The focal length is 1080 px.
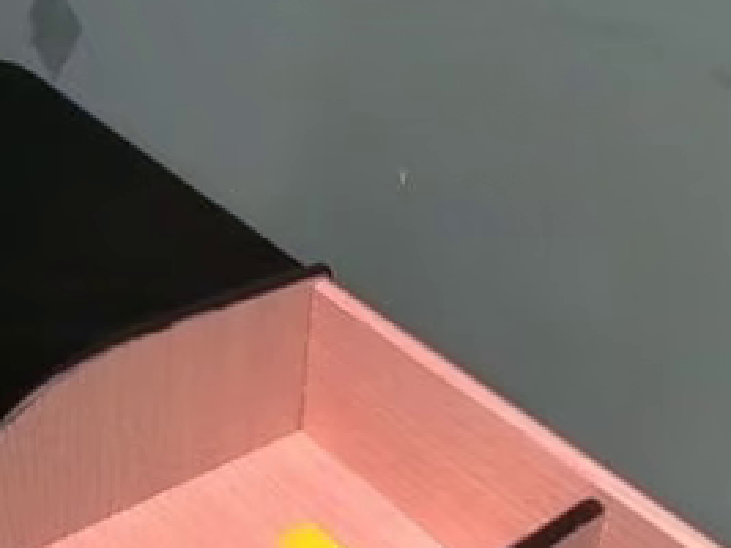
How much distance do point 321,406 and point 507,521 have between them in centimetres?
7.5

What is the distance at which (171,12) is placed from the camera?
0.636 m

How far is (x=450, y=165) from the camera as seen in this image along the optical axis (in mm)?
492

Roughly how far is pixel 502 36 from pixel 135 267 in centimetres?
23.7

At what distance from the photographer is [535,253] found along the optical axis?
467 mm

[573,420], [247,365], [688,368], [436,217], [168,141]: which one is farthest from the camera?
[168,141]

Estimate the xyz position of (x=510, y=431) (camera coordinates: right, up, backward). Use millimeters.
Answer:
(36, -39, -262)

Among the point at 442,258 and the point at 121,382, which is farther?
the point at 442,258

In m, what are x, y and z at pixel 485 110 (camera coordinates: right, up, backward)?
(0.052, 0.069, -0.467)

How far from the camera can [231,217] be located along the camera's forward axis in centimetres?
63.5

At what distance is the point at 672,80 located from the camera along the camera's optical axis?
0.392 m

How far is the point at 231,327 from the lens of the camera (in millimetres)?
293

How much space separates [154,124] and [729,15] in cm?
40.5

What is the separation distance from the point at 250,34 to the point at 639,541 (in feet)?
1.339

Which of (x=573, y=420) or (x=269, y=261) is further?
(x=269, y=261)

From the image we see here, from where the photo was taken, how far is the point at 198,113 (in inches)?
25.29

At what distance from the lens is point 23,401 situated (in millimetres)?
259

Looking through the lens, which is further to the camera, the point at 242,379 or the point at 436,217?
the point at 436,217

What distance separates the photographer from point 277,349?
30.8 centimetres

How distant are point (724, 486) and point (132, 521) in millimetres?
245

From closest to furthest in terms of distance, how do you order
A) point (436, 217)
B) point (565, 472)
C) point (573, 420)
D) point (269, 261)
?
1. point (565, 472)
2. point (573, 420)
3. point (436, 217)
4. point (269, 261)

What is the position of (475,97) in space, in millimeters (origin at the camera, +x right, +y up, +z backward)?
(48, 75, -470)

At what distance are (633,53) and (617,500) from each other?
21.4 cm
